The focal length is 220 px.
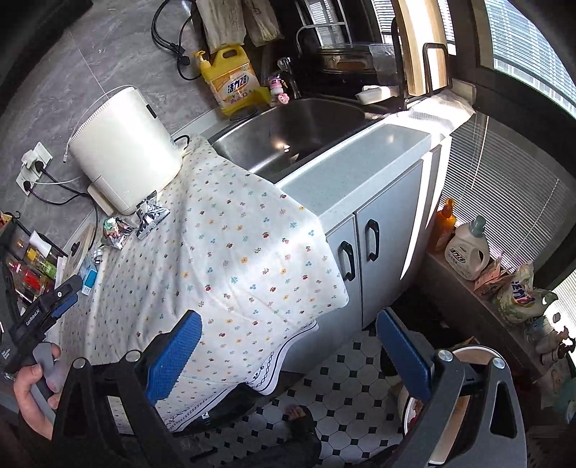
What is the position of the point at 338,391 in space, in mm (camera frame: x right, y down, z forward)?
(242, 686, 867)

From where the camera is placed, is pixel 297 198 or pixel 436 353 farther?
pixel 297 198

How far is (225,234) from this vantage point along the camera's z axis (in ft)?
0.89

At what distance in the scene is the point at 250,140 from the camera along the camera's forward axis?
1.859 ft

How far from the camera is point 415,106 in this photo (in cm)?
32.4

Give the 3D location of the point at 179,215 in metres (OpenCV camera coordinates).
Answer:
(-0.180, -0.052, 0.336)

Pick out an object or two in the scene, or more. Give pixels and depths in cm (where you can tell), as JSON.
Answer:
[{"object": "low ledge", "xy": [441, 271], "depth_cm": 69.0}, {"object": "white trash bin", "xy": [464, 407]}, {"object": "yellow detergent bottle", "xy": [230, 81], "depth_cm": 49.1}, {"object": "steel sink", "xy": [299, 133], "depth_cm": 58.6}]

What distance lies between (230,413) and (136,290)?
2.149 ft

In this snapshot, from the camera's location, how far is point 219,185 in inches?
13.11

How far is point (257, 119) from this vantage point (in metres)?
0.54

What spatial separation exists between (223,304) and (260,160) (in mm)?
496

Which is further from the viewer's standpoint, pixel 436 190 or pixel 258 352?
pixel 436 190

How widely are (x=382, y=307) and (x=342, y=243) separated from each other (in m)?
0.66

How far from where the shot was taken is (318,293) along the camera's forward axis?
1.024ft

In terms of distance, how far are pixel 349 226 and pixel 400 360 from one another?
0.857 ft

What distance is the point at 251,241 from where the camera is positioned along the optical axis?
253 millimetres

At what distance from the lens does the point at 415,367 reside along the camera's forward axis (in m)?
0.07

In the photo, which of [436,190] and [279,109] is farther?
[279,109]
